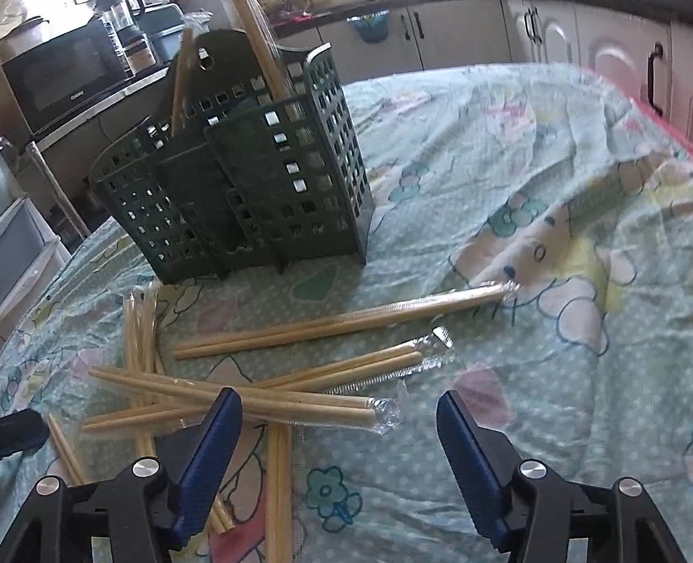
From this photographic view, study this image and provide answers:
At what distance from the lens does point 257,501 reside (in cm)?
12.6

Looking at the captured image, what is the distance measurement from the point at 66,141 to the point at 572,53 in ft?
5.453

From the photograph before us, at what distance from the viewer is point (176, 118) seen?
0.687 feet

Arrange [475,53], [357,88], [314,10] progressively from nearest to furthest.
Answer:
[357,88] < [475,53] < [314,10]

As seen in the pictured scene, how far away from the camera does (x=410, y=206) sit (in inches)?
9.68

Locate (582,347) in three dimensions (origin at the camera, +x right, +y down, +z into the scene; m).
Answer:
(0.102, 0.027, 0.131)

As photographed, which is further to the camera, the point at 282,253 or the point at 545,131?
the point at 545,131

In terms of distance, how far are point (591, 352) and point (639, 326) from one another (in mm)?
33

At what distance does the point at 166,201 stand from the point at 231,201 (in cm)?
5.0

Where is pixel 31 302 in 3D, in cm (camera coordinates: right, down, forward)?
(-79.0, 3.6, 65.2)

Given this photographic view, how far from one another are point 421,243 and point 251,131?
0.117m

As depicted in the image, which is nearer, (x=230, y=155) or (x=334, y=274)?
(x=230, y=155)

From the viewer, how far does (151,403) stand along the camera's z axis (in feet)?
0.543

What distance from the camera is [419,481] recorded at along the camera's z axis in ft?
0.381

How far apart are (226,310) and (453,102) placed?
0.349 metres

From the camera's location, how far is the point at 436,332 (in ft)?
0.534

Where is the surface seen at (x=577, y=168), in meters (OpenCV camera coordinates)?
(0.172, -0.088, 0.222)

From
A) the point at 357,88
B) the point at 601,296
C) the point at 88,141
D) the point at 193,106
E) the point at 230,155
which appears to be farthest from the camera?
the point at 88,141

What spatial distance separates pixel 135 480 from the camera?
0.203 feet

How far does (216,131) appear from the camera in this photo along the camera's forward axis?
17.3 centimetres

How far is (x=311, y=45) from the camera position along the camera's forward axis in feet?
4.595

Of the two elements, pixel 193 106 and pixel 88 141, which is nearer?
pixel 193 106

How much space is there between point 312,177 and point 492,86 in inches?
14.31
